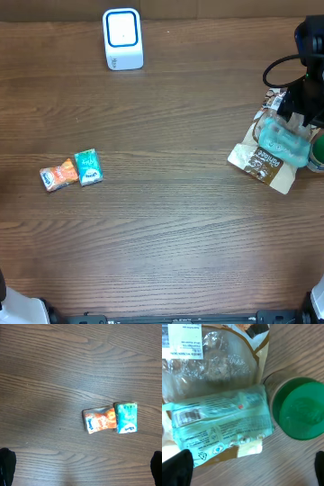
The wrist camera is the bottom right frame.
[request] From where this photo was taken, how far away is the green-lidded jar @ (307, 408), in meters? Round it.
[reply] Approximately 0.14 m.
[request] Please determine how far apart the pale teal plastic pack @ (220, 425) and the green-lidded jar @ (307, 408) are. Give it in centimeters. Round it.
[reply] Roughly 10 cm.
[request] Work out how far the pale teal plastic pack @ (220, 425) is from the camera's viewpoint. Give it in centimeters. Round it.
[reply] The camera is 17 cm from the pale teal plastic pack @ (220, 425).
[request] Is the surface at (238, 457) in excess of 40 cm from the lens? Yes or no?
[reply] No
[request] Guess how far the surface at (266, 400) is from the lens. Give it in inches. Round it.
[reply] It's roughly 7 in from the lens.
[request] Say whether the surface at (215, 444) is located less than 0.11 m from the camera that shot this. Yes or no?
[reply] No
